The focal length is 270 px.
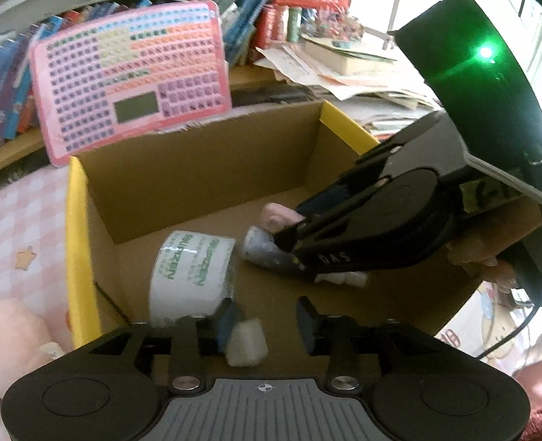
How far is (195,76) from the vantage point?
15.28 inches

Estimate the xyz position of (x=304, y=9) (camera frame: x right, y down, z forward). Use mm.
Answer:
(82, -506, 495)

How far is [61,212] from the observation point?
270 mm

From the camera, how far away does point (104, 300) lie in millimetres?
144

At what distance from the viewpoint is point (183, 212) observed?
0.887 feet

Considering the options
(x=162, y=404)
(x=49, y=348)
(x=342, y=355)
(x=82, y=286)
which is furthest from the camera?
(x=49, y=348)

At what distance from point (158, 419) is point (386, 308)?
0.24 meters

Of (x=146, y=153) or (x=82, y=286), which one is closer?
(x=82, y=286)

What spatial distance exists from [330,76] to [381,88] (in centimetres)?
8.4

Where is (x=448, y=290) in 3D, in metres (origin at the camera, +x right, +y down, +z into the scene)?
(0.132, 0.049, 0.164)

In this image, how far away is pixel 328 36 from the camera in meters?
0.49

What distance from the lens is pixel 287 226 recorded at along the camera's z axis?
207mm

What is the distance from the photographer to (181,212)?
0.27 m

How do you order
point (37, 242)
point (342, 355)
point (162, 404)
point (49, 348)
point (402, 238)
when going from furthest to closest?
point (37, 242), point (49, 348), point (402, 238), point (342, 355), point (162, 404)

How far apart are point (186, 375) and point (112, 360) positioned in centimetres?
2.4

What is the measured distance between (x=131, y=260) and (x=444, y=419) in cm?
27.3

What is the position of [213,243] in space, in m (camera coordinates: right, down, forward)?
(-0.037, 0.015, 0.172)

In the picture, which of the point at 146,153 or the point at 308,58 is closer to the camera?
the point at 146,153

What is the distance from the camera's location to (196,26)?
35.0 cm

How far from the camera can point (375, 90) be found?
364 millimetres

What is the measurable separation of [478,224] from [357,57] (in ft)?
1.31

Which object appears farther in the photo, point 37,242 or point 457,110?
point 37,242

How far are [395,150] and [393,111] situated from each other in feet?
1.05
